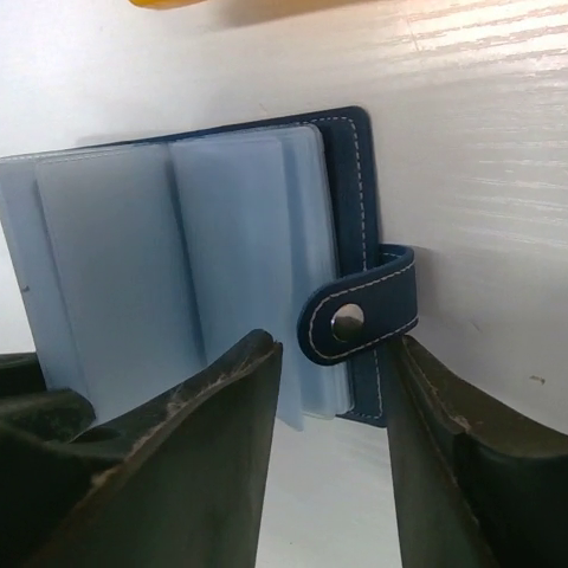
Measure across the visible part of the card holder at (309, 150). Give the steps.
Real span ≈ 11.3 cm
Opposite edges: (28, 315), (414, 259)
Span in pixels = √((414 − 28)² + (315 − 259)²) = 390 px
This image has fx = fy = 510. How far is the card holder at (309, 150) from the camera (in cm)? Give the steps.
Distance = focal length × real span ÷ span in pixels = 510 × 11.3 ÷ 390 = 14.8 cm
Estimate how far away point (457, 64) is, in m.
0.130
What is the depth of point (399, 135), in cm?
14.4
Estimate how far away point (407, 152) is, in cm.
14.4
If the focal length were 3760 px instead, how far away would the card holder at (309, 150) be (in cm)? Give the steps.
Distance = focal length × real span ÷ span in pixels = 3760 × 11.3 ÷ 390 = 108.9 cm
